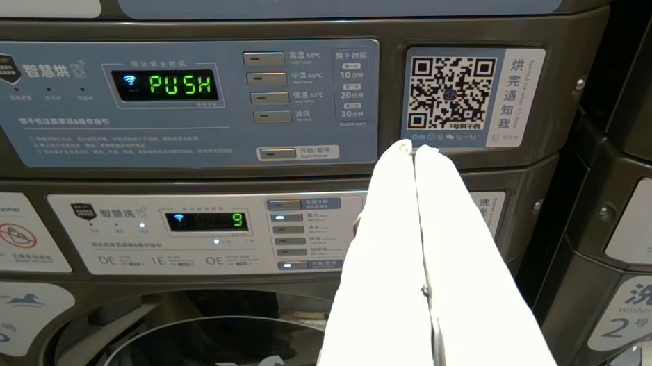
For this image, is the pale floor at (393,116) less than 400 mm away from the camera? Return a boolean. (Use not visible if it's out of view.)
not visible
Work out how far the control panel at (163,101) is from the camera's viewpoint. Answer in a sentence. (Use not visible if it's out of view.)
The distance from the camera to the control panel at (163,101) is 340 mm.
